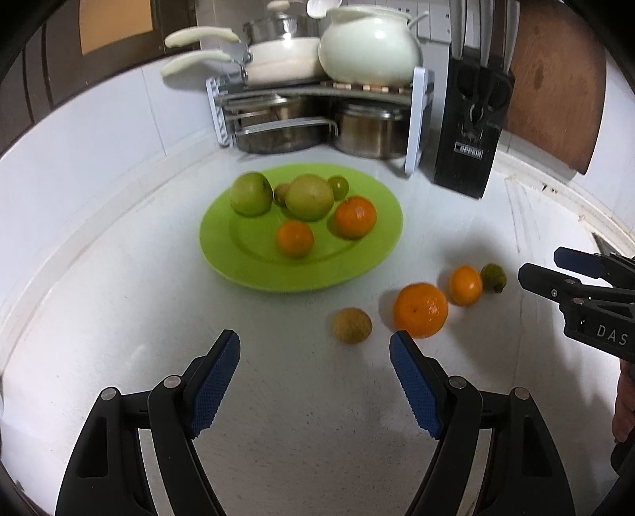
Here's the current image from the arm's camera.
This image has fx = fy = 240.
camera depth of the white counter at pixel <119, 278>	23.0 centimetres
point <399, 468> distance from lens	10.9 centimetres
nearer of the green plate at pixel <246, 270> and point <426, 445>	point <426, 445>
Euclidean the green plate at pixel <246, 270>–the white counter at pixel <119, 278>	18.3 centimetres
point <195, 293> depth estimate	21.1 centimetres
distance from camera to point <165, 246>	26.1 centimetres
point <195, 216> z distance from camera	29.7 centimetres
